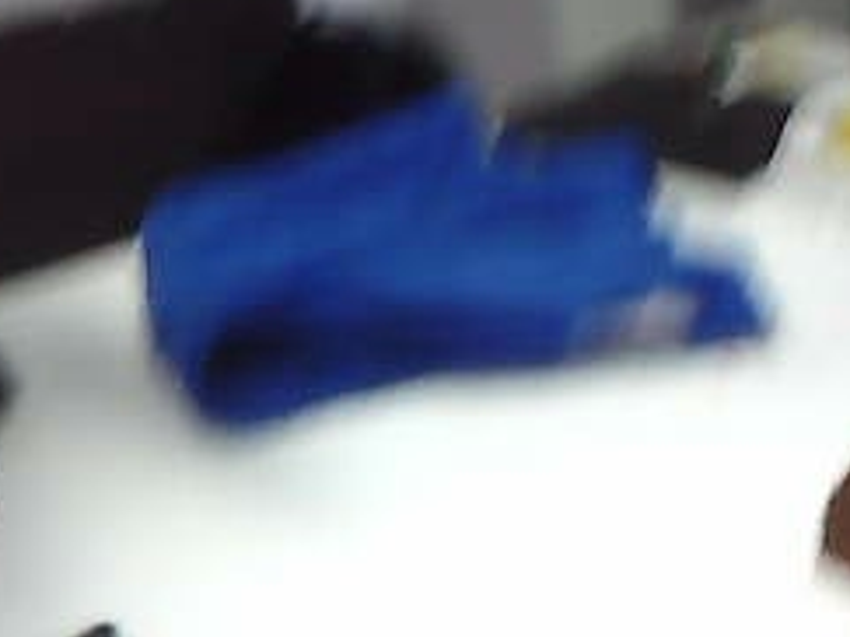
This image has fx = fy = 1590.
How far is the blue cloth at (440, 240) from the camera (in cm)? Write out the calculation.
Real span ≈ 19.3 cm
Endpoints: (145, 292), (655, 204)
Span in pixels = √((655 − 145)² + (292 − 204)²) = 518 px
Depth = focal length × real span ÷ span in pixels = 1590 × 19.3 ÷ 518 = 59.2 cm
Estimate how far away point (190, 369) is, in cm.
53.1
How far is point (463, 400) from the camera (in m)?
0.537
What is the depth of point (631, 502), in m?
0.472
